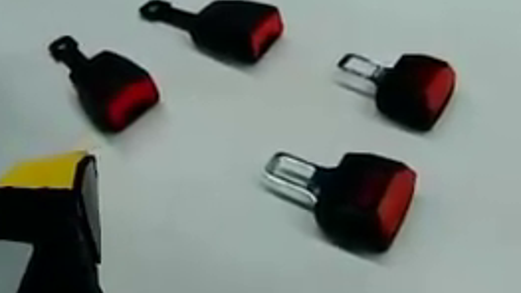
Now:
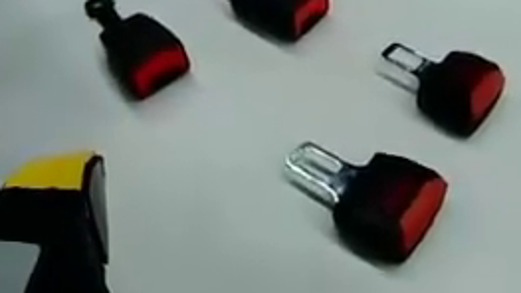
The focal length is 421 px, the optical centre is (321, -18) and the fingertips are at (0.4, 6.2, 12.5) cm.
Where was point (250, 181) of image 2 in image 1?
[229, 193]
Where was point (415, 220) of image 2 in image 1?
[390, 211]
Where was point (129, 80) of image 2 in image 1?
[103, 114]
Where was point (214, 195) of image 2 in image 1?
[199, 210]
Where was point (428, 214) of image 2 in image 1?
[402, 205]
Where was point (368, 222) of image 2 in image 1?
[347, 216]
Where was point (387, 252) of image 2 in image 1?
[369, 242]
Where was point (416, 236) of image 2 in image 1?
[394, 226]
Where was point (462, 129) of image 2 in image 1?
[422, 125]
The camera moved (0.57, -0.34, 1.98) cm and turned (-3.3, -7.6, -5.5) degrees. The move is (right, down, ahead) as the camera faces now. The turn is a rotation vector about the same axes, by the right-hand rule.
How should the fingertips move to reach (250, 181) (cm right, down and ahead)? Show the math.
Same point in image 1: (229, 193)
Lens distortion: too large to triangulate
Estimated depth ≈ 22.7 cm
Right of the camera ≈ -4.2 cm
Down from the camera ≈ 11.8 cm
From the fingertips = (right, down, depth) − fingertips = (-4.2, 11.8, 22.7) − (0.4, 6.2, 12.5) = (-4.6, 5.6, 10.2) cm
If I closed now, would that point be between the fingertips? no
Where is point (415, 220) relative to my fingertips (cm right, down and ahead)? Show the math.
Same point in image 1: (390, 211)
Lens distortion: too large to triangulate
Estimated depth ≈ 18.0 cm
Right of the camera ≈ 4.6 cm
Down from the camera ≈ 11.8 cm
From the fingertips = (right, down, depth) − fingertips = (4.6, 11.8, 18.0) − (0.4, 6.2, 12.5) = (4.2, 5.6, 5.5) cm
If I closed now, would that point be between the fingertips? no
